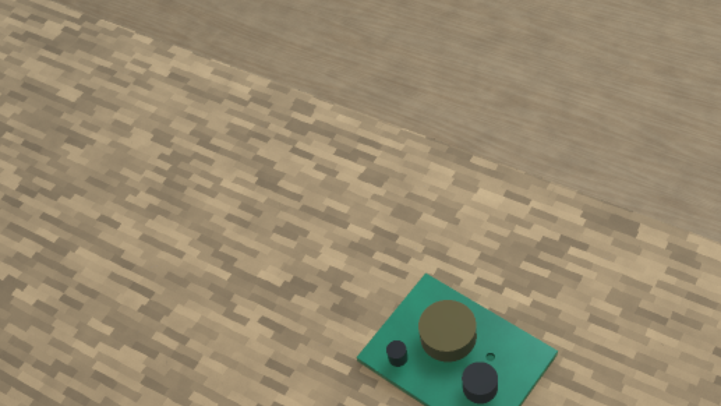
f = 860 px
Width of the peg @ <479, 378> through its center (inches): 1.2
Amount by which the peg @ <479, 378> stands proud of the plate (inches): 0.8
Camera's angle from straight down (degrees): 36
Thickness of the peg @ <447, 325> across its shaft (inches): 2.0
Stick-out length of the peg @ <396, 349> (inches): 0.7
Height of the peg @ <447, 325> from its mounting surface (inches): 0.9
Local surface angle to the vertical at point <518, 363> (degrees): 90
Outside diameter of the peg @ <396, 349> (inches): 0.7
